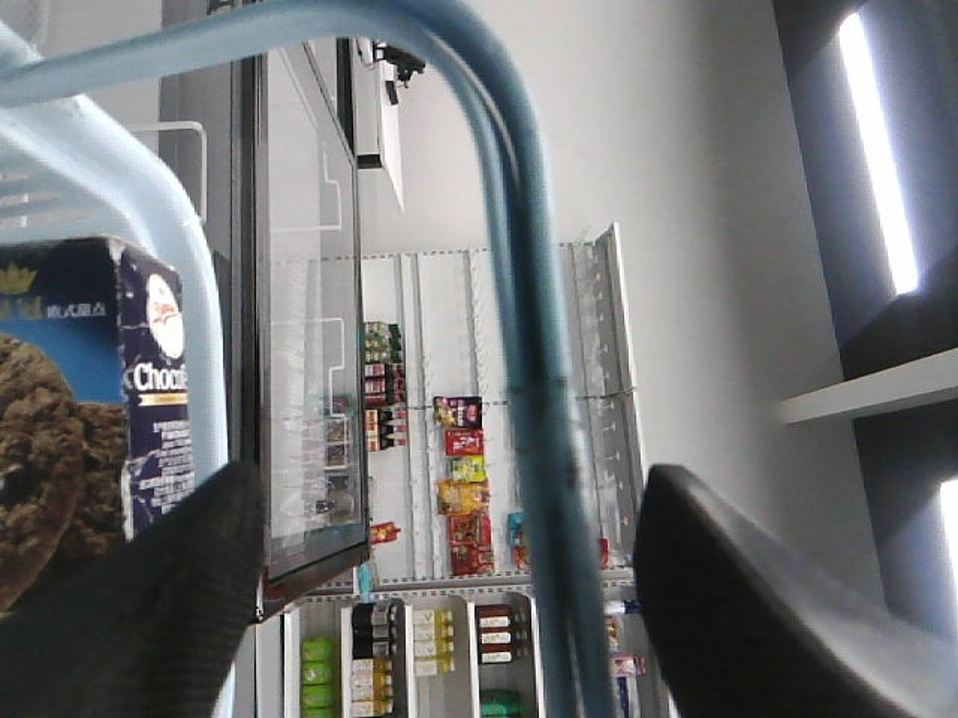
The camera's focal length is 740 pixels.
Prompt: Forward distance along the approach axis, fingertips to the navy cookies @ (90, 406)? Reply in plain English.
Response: In the pointing direction, the distance still to close between the jaws and the navy cookies @ (90, 406) is 2.2 in.

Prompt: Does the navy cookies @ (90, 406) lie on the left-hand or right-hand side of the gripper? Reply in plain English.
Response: Horizontally, the navy cookies @ (90, 406) is offset from the gripper to the left.

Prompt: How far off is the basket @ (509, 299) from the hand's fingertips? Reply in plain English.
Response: The separation between the fingertips and the basket @ (509, 299) measures 1.4 in.

